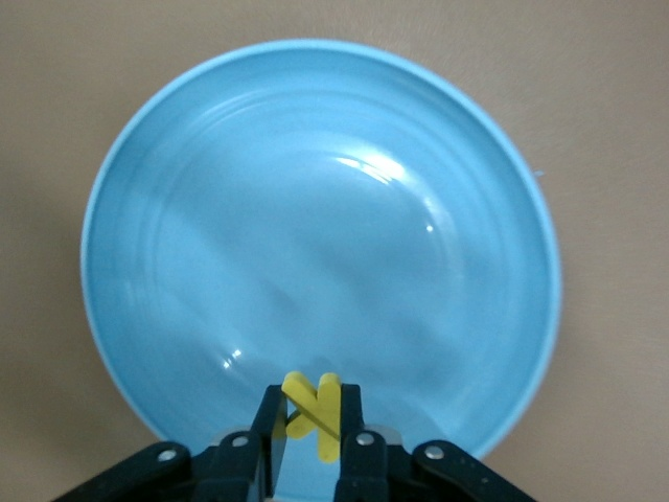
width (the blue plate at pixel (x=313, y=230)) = 0.19 m
